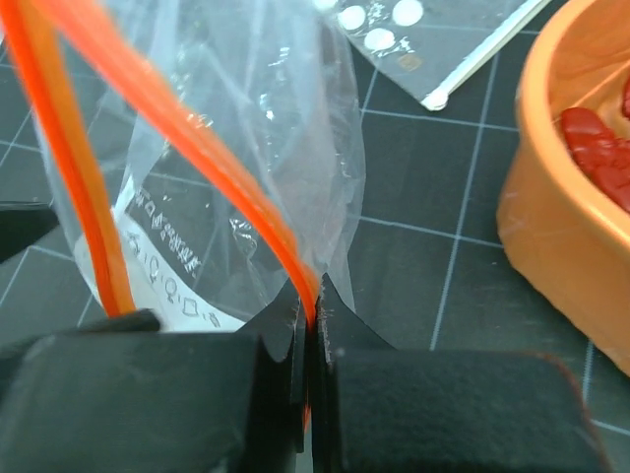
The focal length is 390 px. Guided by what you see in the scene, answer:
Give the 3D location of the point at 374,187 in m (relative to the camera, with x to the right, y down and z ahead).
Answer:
(0.052, -0.043, 0.347)

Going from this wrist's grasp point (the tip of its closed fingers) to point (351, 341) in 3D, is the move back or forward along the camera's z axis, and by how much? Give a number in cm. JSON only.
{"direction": "back", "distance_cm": 6.7}

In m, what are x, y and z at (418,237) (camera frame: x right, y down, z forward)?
(0.086, 0.002, 0.324)

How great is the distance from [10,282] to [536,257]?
1.602 feet

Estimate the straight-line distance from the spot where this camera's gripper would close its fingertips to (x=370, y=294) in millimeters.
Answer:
177

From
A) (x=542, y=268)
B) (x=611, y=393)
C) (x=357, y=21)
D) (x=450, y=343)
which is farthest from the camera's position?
(x=357, y=21)

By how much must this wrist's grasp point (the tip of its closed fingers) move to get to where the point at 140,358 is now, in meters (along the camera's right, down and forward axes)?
(-0.012, -0.007, -0.116)

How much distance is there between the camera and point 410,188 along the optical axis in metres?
0.339

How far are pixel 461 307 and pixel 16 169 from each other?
511 mm

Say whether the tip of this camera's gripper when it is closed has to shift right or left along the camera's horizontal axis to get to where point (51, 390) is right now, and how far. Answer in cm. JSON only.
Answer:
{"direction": "left", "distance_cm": 1.9}

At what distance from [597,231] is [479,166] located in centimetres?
20.2

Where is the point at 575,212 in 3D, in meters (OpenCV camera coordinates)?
(0.098, -0.009, 0.145)

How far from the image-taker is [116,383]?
32 millimetres

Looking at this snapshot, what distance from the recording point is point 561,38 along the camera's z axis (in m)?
0.167

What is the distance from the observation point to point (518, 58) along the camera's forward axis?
35.6 centimetres

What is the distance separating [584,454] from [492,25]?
428 mm

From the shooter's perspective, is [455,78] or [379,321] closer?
[379,321]

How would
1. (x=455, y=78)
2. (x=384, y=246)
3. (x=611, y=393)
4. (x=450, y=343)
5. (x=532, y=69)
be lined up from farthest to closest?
(x=455, y=78)
(x=384, y=246)
(x=450, y=343)
(x=532, y=69)
(x=611, y=393)

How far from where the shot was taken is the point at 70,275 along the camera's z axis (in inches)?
15.28

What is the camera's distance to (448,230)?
12.61 inches

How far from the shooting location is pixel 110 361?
3.3cm

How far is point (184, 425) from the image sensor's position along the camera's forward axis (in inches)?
1.28

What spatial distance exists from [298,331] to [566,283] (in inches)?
7.33

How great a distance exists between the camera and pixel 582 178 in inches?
5.67

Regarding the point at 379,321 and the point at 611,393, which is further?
the point at 379,321

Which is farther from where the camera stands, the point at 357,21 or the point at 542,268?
the point at 357,21
